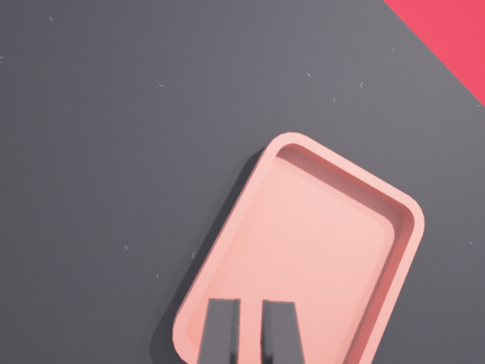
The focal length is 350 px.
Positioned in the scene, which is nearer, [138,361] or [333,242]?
[138,361]

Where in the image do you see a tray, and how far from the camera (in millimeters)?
(308, 255), 240 millimeters

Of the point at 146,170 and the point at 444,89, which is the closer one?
the point at 146,170

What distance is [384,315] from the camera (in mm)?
230

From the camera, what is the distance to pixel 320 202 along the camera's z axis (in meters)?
0.247

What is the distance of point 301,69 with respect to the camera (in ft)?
0.858

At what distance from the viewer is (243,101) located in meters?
0.250

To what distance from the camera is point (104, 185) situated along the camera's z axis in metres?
0.226

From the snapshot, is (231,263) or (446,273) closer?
(231,263)

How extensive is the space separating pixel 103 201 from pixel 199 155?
69 mm

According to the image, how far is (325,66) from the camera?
0.265 metres

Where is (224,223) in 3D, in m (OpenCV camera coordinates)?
(-0.012, 0.028, 0.235)

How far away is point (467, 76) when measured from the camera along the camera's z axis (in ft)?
4.638

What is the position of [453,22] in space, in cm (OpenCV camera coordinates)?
(87.3, -65.8, 144.0)

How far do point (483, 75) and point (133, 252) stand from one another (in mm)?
1673

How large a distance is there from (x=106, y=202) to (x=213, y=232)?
72mm

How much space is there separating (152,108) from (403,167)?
190mm

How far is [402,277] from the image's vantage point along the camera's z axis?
0.236m
